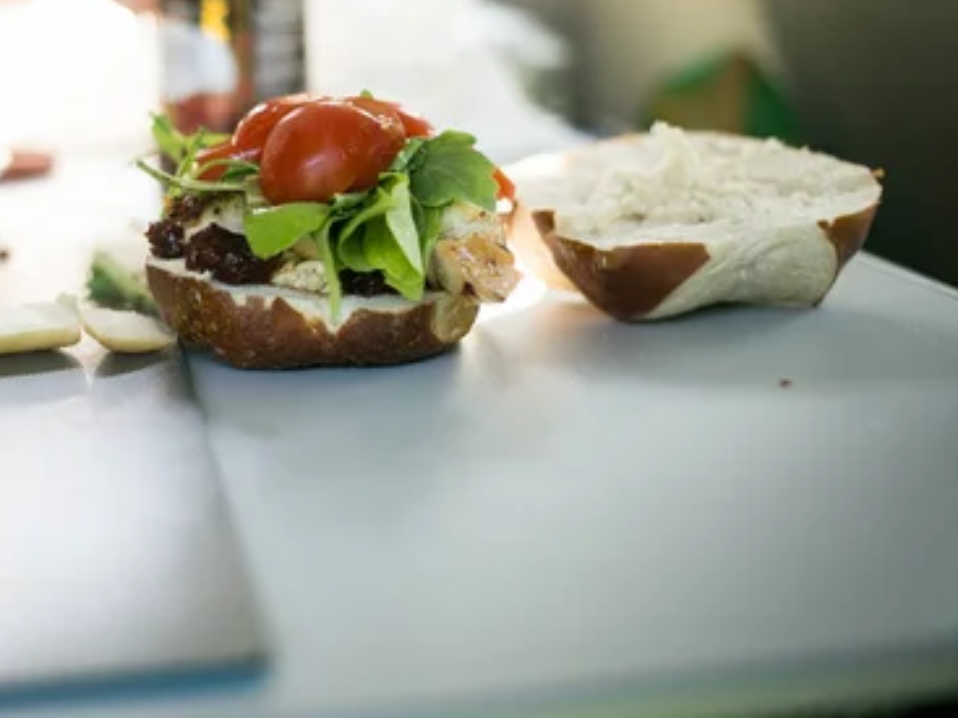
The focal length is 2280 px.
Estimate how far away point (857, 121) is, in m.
0.759
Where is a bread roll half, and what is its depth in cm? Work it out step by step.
Position in the image: (693, 220)
Opposite edges: (512, 223), (870, 220)
Size in pixels = √((870 - 512)² + (223 - 220)²) = 358 px
Real size ≈ 9.8 cm
Distance = focal length · real size / size in pixels = 2280 · 9.8 / 358 = 62.4 cm
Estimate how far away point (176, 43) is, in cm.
89.4
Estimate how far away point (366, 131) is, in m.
0.581
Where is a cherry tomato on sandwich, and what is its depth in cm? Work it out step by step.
Position in the image: (327, 152)
Opposite edges: (259, 173), (403, 129)
Size in pixels = √((403 - 259)² + (173 - 129)²) = 151 px
Real size ≈ 3.8 cm
Distance = focal length · real size / size in pixels = 2280 · 3.8 / 151 = 57.4 cm
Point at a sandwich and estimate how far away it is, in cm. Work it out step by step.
Position in the image: (327, 236)
Opposite edges: (147, 236), (505, 233)
Size in pixels = √((505 - 147)² + (236 - 233)²) = 358 px
Real size ≈ 9.2 cm
Distance = focal length · real size / size in pixels = 2280 · 9.2 / 358 = 58.6 cm
